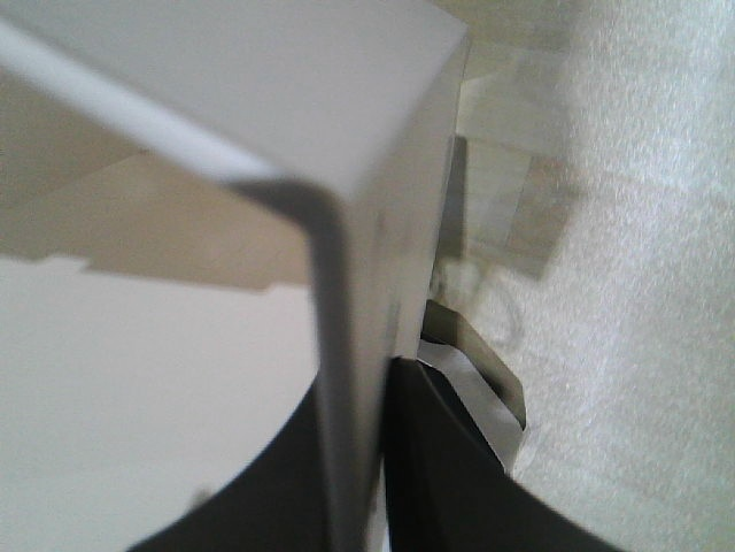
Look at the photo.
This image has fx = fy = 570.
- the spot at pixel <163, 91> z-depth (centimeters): 8.2
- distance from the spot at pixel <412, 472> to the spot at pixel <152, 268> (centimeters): 32.0
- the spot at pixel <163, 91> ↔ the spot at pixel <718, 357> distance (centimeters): 73.8
